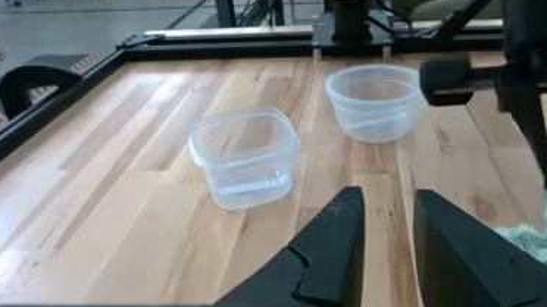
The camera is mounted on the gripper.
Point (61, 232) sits 42.7 cm from the camera.
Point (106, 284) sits 36.6 cm from the camera.
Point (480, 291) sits 7.0 cm from the camera.
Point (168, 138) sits 55.1 cm from the camera.
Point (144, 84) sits 71.1 cm from the camera.
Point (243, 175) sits 40.2 cm from the camera.
